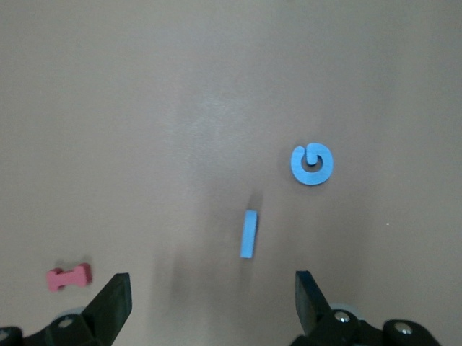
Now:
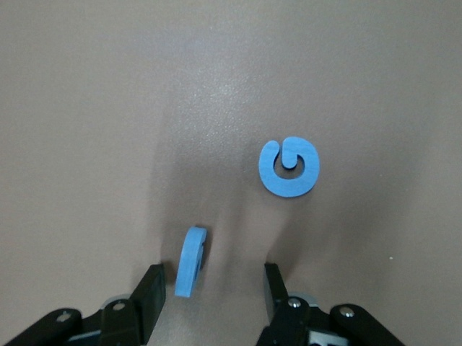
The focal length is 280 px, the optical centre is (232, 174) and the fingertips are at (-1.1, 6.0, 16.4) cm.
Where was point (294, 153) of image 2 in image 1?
[314, 154]
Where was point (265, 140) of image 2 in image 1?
[293, 146]
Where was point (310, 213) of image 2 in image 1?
[328, 195]
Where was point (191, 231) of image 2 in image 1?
[247, 211]
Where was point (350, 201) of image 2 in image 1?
[356, 185]
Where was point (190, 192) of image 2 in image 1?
[236, 185]
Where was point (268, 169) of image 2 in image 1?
[297, 166]
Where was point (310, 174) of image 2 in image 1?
[327, 168]
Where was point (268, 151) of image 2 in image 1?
[297, 153]
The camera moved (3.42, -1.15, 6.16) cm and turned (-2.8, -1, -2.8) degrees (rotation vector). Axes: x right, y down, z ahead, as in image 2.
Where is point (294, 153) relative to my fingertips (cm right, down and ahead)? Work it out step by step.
Same point in image 1: (314, 154)
Lens distortion: small
Without the rotation = (314, 154) rotated by (2.8, 1, 2.8) degrees = (321, 144)
Parallax in x = 321 - 294 = 27 px
Pixels from centre = 321 - 232 = 89 px
Depth = (focal length * move right - pixels from centre * move ahead) / parallax = (280 * 3.42 - 89 * 6.16) / 27 = (957.6 - 548.24) / 27 = 409.36 / 27 = 15.2 cm
Right of the camera = (x - centre x) * depth / focal length = (294 - 232) * 15.2 / 280 = 3.4 cm
Down from the camera = (y - centre y) * depth / focal length = (153 - 174) * 15.2 / 280 = -1.1 cm
From the fingertips = (right, down, depth) - fingertips = (3.4, -1.1, 15.2) - (-1.1, 6.0, 16.4) = (4.5, -7.1, -1.2) cm
Between the fingers? no
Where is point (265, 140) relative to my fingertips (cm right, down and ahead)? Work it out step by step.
Same point in image 1: (293, 146)
Lens distortion: small
Without the rotation = (293, 146) rotated by (2.8, 1, 2.8) degrees = (300, 135)
Parallax in x = 300 - 265 = 35 px
Pixels from centre = 300 - 232 = 68 px
Depth = (focal length * move right - pixels from centre * move ahead) / parallax = (280 * 3.42 - 68 * 6.16) / 35 = (957.6 - 418.88) / 35 = 538.72 / 35 = 15.4 cm
Right of the camera = (x - centre x) * depth / focal length = (265 - 232) * 15.4 / 280 = 1.8 cm
Down from the camera = (y - centre y) * depth / focal length = (140 - 174) * 15.4 / 280 = -1.9 cm
From the fingertips = (right, down, depth) - fingertips = (1.8, -1.9, 15.4) - (-1.1, 6.0, 16.4) = (2.9, -7.9, -1.0) cm
Between the fingers? no
